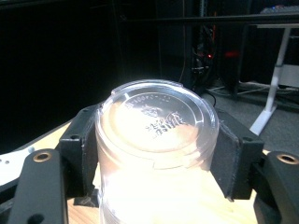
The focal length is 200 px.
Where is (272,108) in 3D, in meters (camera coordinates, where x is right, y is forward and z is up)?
(0.964, 1.692, 0.026)

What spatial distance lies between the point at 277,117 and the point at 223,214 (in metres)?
1.552

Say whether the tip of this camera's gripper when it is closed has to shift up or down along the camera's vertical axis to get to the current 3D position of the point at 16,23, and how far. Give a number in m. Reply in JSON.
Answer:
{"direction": "up", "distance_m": 0.437}

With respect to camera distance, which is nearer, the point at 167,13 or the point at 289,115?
the point at 167,13

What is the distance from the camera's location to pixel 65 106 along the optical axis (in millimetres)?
1239

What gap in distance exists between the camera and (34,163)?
62 mm

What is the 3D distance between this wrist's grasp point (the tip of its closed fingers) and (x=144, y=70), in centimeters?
158.3

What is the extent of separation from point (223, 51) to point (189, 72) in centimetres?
55.0

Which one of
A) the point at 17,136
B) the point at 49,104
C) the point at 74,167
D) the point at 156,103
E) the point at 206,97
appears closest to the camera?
the point at 74,167

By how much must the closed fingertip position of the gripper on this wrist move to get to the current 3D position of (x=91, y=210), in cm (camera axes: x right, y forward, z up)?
(-10.7, 25.6, -17.6)

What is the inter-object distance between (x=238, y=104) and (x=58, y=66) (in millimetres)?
1492

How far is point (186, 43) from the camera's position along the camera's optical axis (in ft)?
5.066

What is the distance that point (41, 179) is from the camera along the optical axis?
5.6 centimetres

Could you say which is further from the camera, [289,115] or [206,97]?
[206,97]

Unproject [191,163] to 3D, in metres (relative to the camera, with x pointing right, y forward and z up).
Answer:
(0.016, 0.077, -0.019)

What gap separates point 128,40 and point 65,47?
0.538 metres

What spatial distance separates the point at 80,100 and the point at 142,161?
4.414ft

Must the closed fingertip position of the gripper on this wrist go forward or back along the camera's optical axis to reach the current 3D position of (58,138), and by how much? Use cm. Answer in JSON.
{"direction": "forward", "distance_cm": 45.7}

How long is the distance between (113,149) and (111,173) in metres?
0.012

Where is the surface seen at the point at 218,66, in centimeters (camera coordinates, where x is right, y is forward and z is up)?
(69.9, 212.9, 46.0)

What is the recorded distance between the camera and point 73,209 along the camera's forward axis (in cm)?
37.1

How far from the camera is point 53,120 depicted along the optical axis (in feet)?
3.893

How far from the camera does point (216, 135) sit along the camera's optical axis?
0.277ft

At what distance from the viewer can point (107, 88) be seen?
4.989 feet

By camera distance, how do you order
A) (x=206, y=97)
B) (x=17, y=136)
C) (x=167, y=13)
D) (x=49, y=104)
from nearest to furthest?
(x=17, y=136), (x=49, y=104), (x=167, y=13), (x=206, y=97)

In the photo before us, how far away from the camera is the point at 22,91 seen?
100.5 cm

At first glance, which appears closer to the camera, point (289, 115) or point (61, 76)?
point (61, 76)
